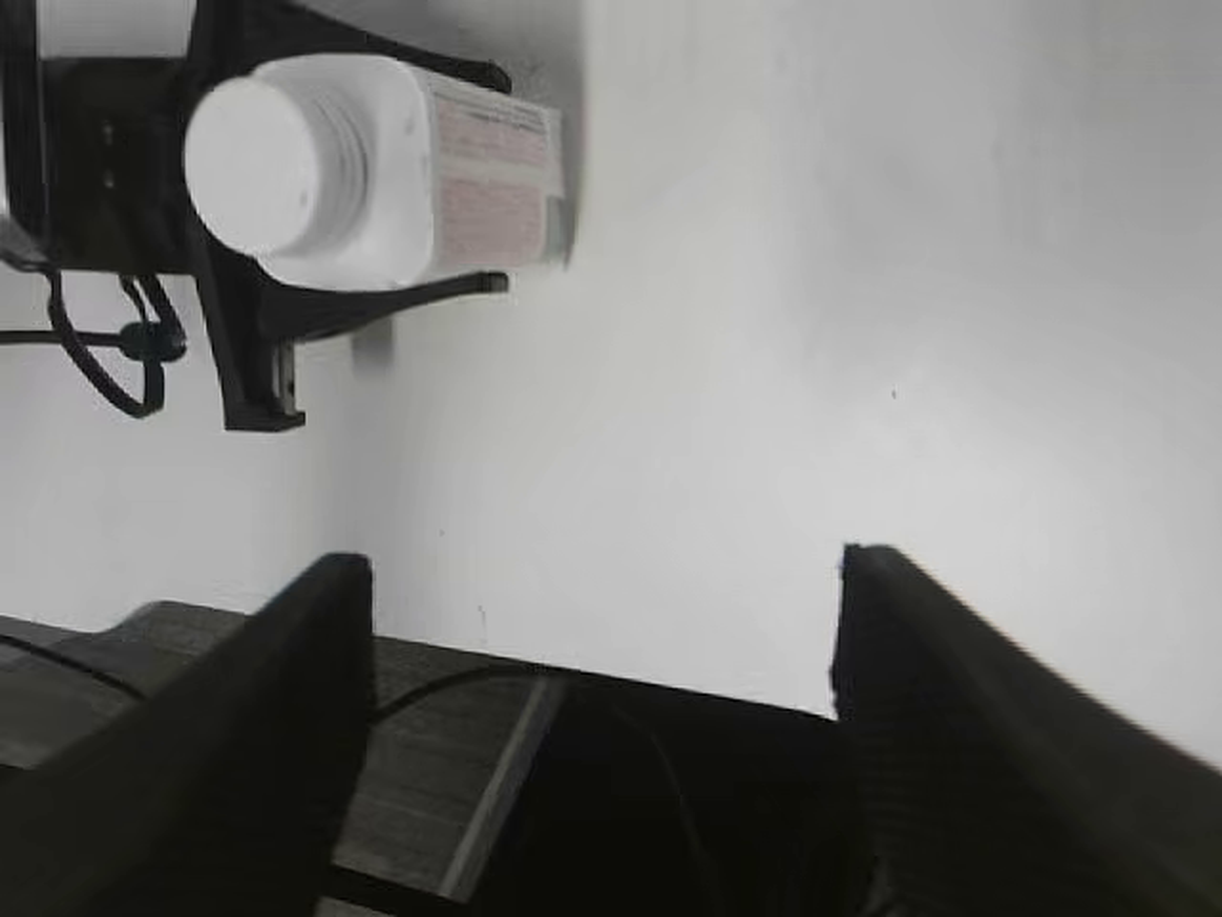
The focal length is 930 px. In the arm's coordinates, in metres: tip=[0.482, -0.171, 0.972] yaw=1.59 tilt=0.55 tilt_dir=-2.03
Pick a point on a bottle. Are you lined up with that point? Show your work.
Bottle: pixel (432, 180)
Going straight down, the gripper lands at: (893, 404)
Gap right in the picture ≈ -0.103 m
Gap up in the picture ≈ 0.065 m
Picture right, in the arm's axes = (cos(yaw), sin(yaw)) = (cos(1.59), sin(1.59)) = (-0.019, 1.000)
Picture up, in the arm's axes = (-sin(yaw), cos(yaw)) = (-1.000, -0.019)
Move = gap right × picture right + gap up × picture up = -0.103 × (-0.019, 1.000) + 0.065 × (-1.000, -0.019) = (-0.063, -0.104) m
New position = tip + move = (0.482, -0.171) + (-0.063, -0.104) = (0.419, -0.275) m
Distance to move = √((-0.063)² + (-0.104)²) = 0.122 m
Lined up (within 0.02 m)? 0.122 ≥ 0.02, so no
